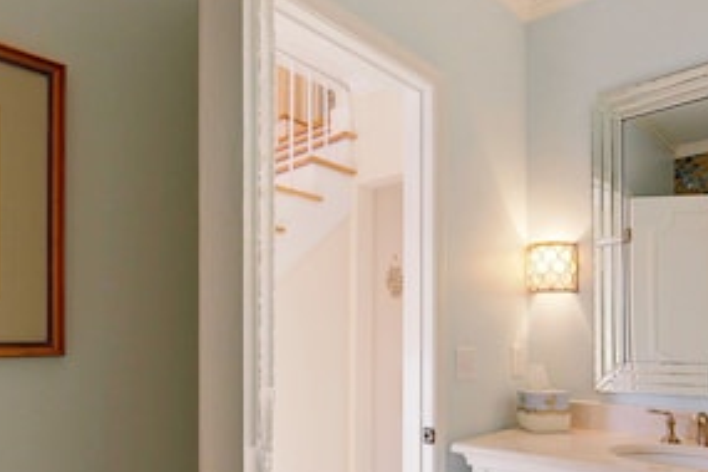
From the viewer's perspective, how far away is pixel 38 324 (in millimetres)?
920

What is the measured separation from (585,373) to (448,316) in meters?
0.64

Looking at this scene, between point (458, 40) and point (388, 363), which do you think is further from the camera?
point (388, 363)

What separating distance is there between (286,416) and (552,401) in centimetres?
138

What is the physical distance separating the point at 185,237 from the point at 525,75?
1.75m

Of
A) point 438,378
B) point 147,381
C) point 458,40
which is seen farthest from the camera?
point 458,40

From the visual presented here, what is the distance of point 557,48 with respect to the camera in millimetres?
2278

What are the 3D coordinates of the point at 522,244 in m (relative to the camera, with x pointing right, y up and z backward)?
(0.70, -0.06, -2.19)

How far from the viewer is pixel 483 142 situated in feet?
6.86

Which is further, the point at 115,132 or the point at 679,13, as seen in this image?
the point at 679,13

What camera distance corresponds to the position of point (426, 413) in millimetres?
1705

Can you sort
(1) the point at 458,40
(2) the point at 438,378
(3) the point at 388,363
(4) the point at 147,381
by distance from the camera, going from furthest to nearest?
(3) the point at 388,363 → (1) the point at 458,40 → (2) the point at 438,378 → (4) the point at 147,381

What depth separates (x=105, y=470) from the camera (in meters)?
0.94

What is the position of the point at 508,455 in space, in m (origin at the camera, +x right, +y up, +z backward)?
(0.48, -0.68, -1.52)

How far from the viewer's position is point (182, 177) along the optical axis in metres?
1.14

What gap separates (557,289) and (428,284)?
1.97ft

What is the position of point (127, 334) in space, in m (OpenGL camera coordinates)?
(-0.41, -0.19, -1.02)

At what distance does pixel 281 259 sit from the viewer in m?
2.74

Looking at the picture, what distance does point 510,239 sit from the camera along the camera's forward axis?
7.01 feet

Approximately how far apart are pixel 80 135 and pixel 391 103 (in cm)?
214

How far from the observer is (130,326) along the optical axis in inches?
40.2

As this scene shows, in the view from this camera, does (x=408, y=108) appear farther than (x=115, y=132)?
Yes

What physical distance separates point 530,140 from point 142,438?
1.88 meters
